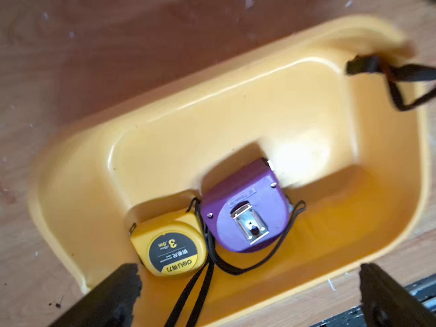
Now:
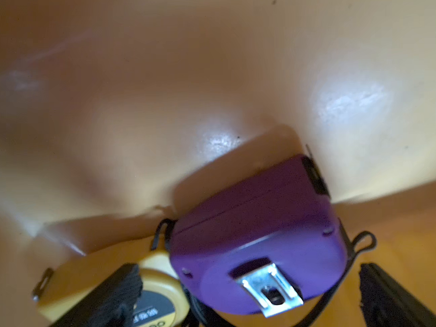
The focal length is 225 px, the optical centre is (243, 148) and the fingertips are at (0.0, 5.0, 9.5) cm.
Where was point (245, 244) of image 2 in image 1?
[236, 192]
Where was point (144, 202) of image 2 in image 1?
[186, 187]
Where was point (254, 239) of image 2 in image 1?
[241, 189]
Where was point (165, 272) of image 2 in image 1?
[193, 226]
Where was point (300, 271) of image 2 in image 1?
[266, 215]
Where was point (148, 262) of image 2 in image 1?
[185, 218]
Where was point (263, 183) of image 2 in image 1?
[245, 170]
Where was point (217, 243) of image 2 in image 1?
[224, 195]
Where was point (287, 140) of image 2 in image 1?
[256, 150]
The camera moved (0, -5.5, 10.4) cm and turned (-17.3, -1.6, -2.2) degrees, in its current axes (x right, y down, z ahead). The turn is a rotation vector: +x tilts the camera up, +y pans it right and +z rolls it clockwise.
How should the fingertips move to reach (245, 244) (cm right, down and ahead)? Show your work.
In image 1: (236, 192)
Lens distortion: small
Corrected for the turn = (236, 192) rotated by (17.3, 1.6, 2.2) degrees = (242, 123)
Shift in y = 123 - 244 = -121 px
Pixels from centre = 123 - 148 = -25 px
Depth = (focal length · move down - pixels from centre · move ahead) / shift = (225 · (-5.5) - (-25) · 10.4) / (-121) = (-1237.5 - (-260)) / (-121) = -977.5 / (-121) = 8.1 cm
Right of the camera ≈ 0.1 cm
Down from the camera ≈ 3.3 cm
From the fingertips = (right, down, depth) - fingertips = (0.1, 3.3, 8.1) - (0.0, 5.0, 9.5) = (0.1, -1.7, -1.4) cm
Between the fingers? no
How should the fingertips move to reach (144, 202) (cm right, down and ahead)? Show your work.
In image 1: (186, 187)
Lens distortion: small
Corrected for the turn = (186, 187) rotated by (17.3, 1.6, 2.2) degrees = (193, 116)
Shift in y = 116 - 202 = -86 px
Pixels from centre = 116 - 148 = -32 px
Depth = (focal length · move down - pixels from centre · move ahead) / shift = (225 · (-5.5) - (-32) · 10.4) / (-86) = (-1237.5 - (-332.8)) / (-86) = -904.7 / (-86) = 10.5 cm
Right of the camera = (x - centre x) · depth / focal length = (144 - 243) · 10.5 / 225 = -4.6 cm
Down from the camera = (y - centre y) · depth / focal length = (202 - 148) · 10.5 / 225 = 2.5 cm
From the fingertips = (right, down, depth) - fingertips = (-4.6, 2.5, 10.5) - (0.0, 5.0, 9.5) = (-4.6, -2.5, 1.0) cm
Between the fingers? no
